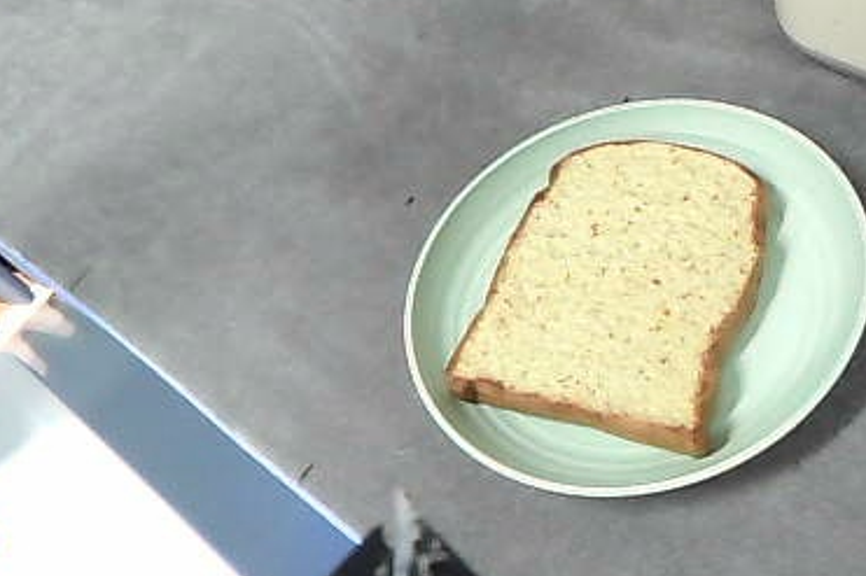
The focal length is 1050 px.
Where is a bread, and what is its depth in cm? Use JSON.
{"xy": [626, 281], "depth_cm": 44.8}
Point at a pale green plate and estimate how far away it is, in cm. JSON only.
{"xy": [797, 341], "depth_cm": 42.3}
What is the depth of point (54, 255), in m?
0.63
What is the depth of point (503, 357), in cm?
45.4
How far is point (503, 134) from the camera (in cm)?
54.6
